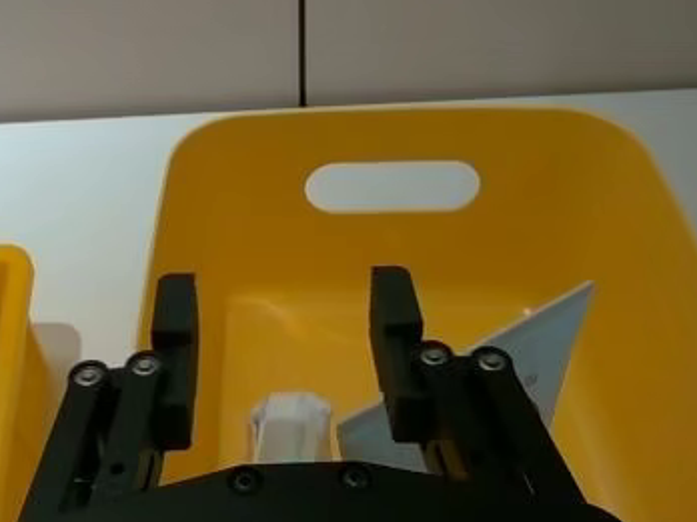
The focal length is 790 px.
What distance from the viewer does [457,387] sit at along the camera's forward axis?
15.2 cm

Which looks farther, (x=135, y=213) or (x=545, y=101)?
(x=545, y=101)

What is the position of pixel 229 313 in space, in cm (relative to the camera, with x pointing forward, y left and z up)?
(42.0, 6.4, -2.7)

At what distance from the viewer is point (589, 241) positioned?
1.287 feet

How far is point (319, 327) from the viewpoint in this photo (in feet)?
1.39

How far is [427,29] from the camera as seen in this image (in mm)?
491

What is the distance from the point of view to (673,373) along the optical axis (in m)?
0.33

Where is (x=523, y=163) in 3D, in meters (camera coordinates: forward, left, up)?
(0.383, -0.082, 0.047)

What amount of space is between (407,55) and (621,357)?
0.772ft

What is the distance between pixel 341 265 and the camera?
1.375 feet

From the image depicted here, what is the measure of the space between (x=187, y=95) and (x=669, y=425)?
352 mm

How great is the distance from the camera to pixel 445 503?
0.12 metres

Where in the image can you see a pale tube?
(535,361)

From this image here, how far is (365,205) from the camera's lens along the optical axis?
471 millimetres

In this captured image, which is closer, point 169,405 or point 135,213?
point 169,405

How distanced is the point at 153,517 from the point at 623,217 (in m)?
0.30

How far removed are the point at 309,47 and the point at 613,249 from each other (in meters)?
0.23

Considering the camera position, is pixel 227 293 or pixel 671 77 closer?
pixel 227 293
